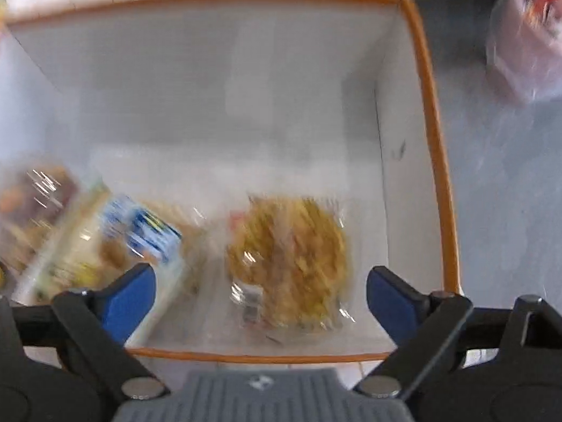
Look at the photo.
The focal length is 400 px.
I'd like to know the width of the yellow noodle-like packet.
8.2cm

Order the yellow noodle-like packet and the pink plastic bag by distance to the camera: which is closest?
the yellow noodle-like packet

The pink plastic bag at pixel (542, 40) is how far from the yellow noodle-like packet at pixel (290, 250)?
62.1cm

